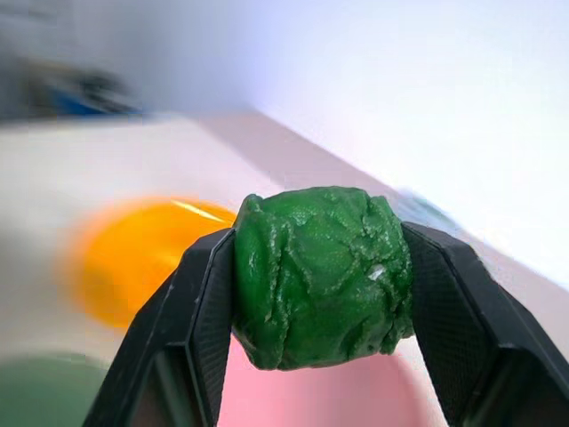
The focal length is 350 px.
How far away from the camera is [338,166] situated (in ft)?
2.163

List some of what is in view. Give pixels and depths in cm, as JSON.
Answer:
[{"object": "bumpy dark green vegetable", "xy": [322, 277], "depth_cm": 7.9}]

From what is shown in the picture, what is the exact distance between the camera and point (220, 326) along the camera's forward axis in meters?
0.074

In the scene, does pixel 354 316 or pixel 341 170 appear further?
pixel 341 170

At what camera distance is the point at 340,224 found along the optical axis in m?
0.087

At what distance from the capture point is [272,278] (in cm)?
7.9

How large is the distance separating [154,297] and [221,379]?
0.024 meters

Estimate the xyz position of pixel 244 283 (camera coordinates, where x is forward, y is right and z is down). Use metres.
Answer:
(0.082, -0.008, 0.016)

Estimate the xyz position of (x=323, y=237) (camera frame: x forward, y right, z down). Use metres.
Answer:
(0.084, 0.010, 0.006)

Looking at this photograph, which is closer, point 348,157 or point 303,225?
point 303,225

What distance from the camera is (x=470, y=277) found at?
0.222ft

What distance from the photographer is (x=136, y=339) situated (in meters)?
0.060

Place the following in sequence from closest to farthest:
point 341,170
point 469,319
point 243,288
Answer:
point 469,319, point 243,288, point 341,170

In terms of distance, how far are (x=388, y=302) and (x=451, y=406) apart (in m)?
0.024

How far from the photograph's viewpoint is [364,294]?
8.2 centimetres

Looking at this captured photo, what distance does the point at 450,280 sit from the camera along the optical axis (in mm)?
69

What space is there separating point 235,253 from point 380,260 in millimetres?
35
